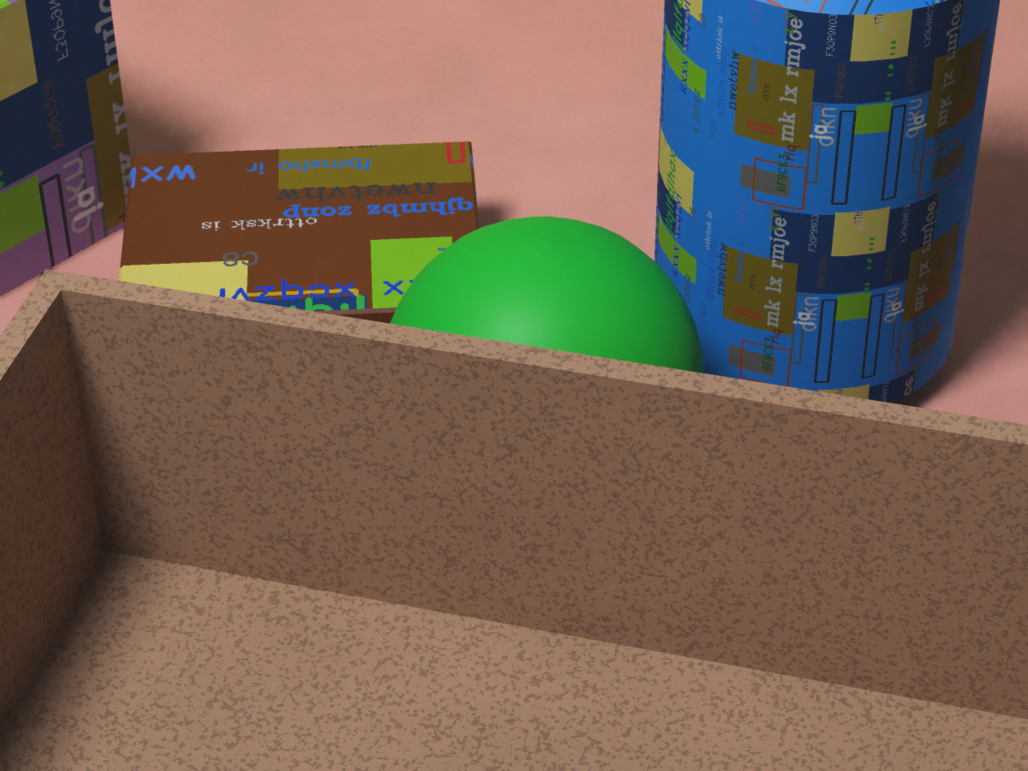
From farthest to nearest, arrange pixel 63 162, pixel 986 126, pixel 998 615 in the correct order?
pixel 986 126 → pixel 63 162 → pixel 998 615

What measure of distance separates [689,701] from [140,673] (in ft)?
0.37

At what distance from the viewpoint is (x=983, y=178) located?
2.110 ft

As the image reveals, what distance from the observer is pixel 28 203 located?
59.8 centimetres

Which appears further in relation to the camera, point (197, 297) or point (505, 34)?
point (505, 34)

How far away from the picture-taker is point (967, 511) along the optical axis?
0.46 m

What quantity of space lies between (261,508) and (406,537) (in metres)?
0.03

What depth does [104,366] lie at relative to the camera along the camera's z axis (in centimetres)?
49.2

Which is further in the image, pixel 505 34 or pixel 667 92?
pixel 505 34

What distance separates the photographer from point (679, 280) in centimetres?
55.5

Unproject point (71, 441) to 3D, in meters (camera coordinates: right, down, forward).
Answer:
(-0.092, 0.012, 0.500)

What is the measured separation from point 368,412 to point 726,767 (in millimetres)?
101

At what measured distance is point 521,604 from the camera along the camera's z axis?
50.4cm

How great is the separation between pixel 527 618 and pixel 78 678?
0.09 metres

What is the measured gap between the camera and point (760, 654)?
0.49 meters

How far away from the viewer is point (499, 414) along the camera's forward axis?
472 mm

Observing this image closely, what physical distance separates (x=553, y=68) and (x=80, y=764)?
283 mm

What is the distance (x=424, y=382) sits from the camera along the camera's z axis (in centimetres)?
47.2

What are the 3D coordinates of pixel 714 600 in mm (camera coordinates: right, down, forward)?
(41, 44, 489)

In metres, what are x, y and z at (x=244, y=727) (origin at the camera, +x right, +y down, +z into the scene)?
(-0.055, 0.070, 0.487)

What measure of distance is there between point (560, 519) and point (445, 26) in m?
0.26

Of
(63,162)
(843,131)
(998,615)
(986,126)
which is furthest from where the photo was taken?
(986,126)

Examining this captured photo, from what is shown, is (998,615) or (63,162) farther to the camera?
(63,162)
